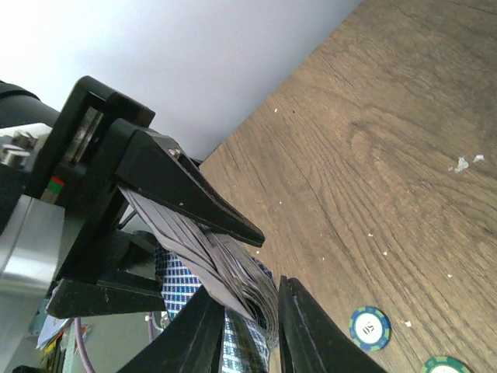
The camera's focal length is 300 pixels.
Prompt: Would the blue chip make it through a 9.4 cm-wide passage? Write 1 for yes and 0 for no.
Response: 1

